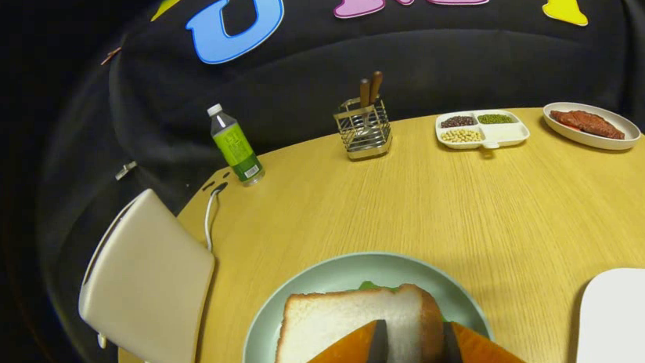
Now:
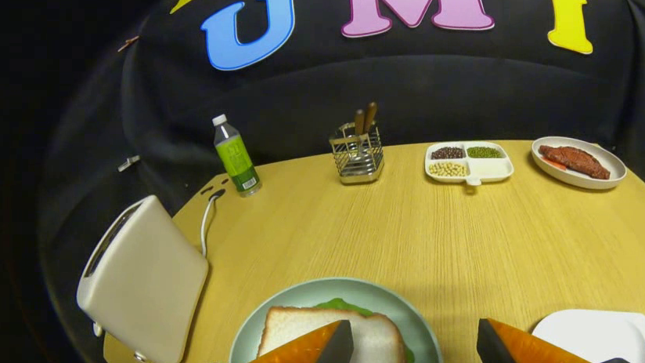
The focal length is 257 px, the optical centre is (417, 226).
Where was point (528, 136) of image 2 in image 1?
[536, 104]
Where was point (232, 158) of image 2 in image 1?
[231, 147]
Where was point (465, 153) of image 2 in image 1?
[476, 120]
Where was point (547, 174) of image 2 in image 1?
[563, 136]
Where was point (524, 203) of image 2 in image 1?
[545, 165]
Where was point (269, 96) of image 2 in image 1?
[265, 84]
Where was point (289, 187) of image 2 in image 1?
[294, 171]
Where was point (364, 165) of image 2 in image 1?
[372, 137]
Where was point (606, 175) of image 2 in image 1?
[621, 136]
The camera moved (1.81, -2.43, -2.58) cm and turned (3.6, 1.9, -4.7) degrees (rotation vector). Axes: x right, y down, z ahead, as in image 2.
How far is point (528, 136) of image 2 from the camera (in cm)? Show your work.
Same point in image 1: (536, 104)
Lens distortion: too large to triangulate
Depth: about 60.2 cm
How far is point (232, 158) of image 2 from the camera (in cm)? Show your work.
Same point in image 1: (231, 147)
Lens distortion: too large to triangulate
Depth: about 41.5 cm
